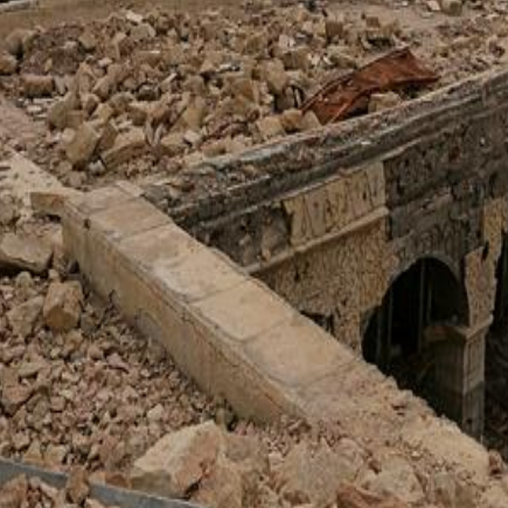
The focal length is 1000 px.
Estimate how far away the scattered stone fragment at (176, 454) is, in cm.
364.8
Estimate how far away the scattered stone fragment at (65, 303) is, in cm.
527.7
